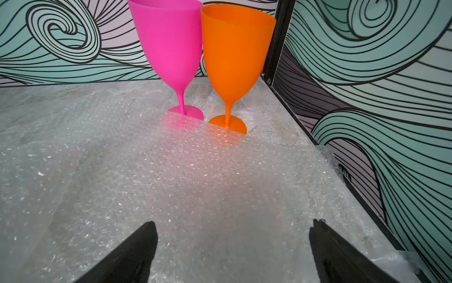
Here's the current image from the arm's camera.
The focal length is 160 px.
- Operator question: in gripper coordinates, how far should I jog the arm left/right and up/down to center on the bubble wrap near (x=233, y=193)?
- Move 0.4 cm right and 7.0 cm down.
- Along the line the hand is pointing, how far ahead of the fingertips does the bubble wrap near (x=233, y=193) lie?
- I'd say 10.1 cm.
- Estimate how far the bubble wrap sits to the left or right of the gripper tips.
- My estimate is 0.4 cm right.
